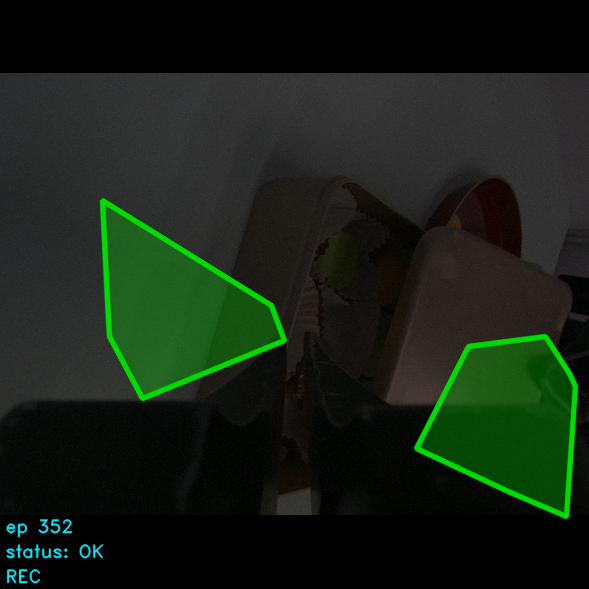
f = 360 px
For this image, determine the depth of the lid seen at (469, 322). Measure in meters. 0.240 m
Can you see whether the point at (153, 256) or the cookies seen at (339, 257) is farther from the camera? the cookies seen at (339, 257)
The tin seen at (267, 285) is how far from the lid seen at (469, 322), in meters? 0.141 m
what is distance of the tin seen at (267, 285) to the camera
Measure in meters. 0.194 m
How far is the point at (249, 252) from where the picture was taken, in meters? 0.211 m
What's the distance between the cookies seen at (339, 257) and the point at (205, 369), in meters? 0.123 m
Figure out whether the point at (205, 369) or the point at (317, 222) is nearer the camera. the point at (317, 222)
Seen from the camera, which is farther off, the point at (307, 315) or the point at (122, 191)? the point at (307, 315)
